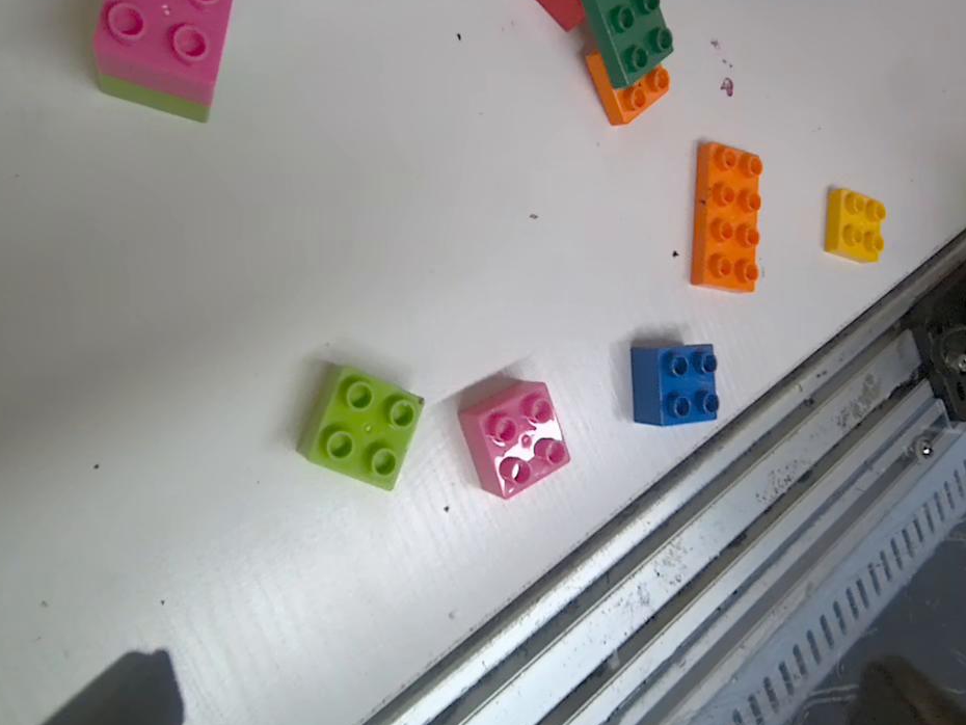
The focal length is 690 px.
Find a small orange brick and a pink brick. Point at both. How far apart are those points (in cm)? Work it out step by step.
Small orange brick: at (729, 170), depth ≈ 32.7 cm
Pink brick: at (168, 1), depth ≈ 19.6 cm
Offset across the image ≈ 20.1 cm
Depth offset = 32.7 - 19.6 = 13.1 cm
Distance = √(offset across the image² + depth offset²) = √(20.1² + 13.1²) = 24.0 cm
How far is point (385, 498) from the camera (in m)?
0.253
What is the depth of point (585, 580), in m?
0.288
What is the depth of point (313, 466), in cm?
24.2
